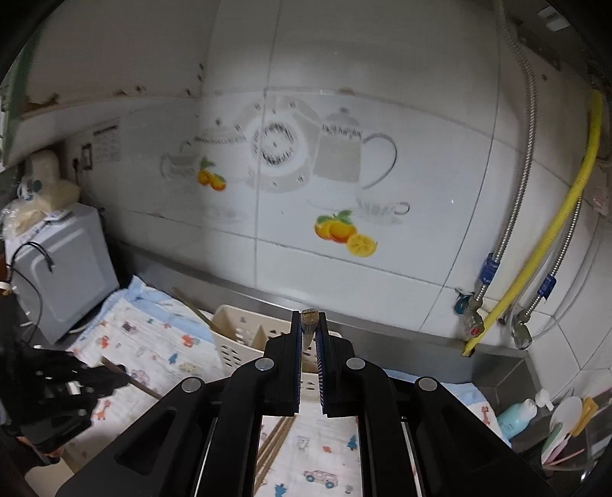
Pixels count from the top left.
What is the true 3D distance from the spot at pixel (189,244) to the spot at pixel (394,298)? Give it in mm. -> It's about 417 mm.
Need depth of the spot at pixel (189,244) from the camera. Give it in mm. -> About 457 mm.
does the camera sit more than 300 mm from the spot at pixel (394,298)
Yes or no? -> yes
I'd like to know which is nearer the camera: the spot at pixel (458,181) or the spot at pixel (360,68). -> The spot at pixel (360,68), I think.
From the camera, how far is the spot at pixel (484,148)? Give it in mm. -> 225 mm or so.
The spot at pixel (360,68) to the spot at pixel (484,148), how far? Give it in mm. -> Somewhere around 199 mm.
